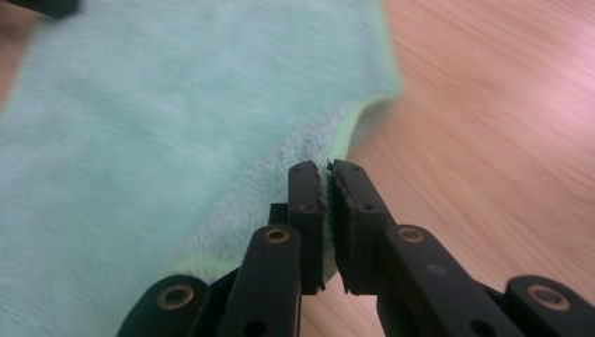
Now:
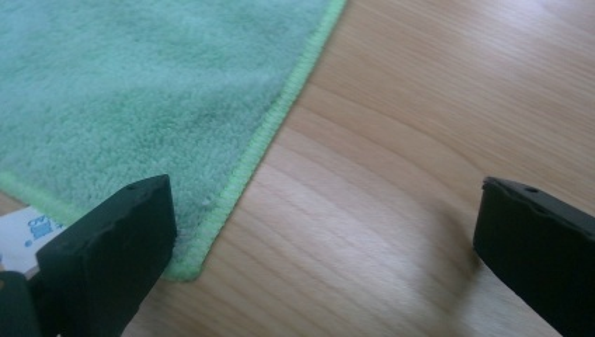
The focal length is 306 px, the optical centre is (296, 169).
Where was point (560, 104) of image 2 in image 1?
out of view
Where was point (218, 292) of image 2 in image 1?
out of view
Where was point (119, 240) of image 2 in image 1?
on the gripper
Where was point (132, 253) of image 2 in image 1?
on the gripper
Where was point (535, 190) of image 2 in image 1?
on the gripper
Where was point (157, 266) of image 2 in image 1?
on the gripper
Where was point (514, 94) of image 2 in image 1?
out of view
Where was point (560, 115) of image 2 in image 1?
out of view
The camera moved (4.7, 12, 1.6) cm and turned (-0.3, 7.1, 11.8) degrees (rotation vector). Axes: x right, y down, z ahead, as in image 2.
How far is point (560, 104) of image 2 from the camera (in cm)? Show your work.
Match in image 1: out of view, so can't triangulate
Depth ≈ 12.1 cm
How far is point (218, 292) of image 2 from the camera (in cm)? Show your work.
Match in image 1: out of view, so can't triangulate
Depth ≈ 9.1 cm
